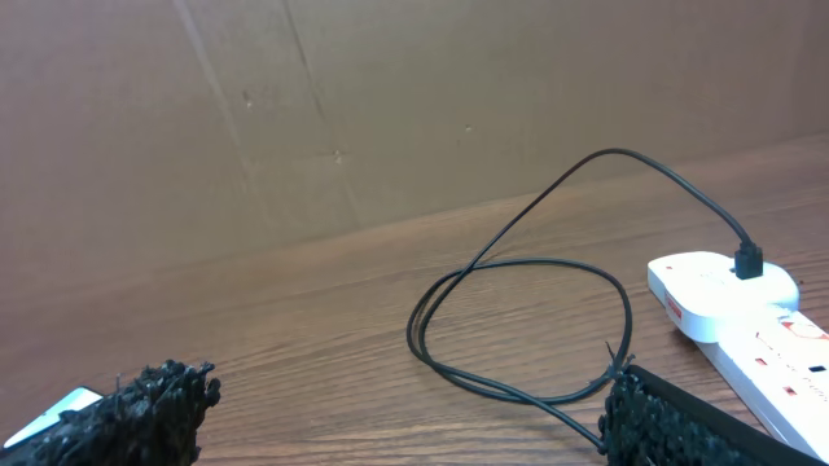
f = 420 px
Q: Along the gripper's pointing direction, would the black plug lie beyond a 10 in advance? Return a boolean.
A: false
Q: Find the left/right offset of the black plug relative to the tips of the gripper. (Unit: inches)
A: The off-center distance of the black plug from the gripper centerline is 8.3 in right.
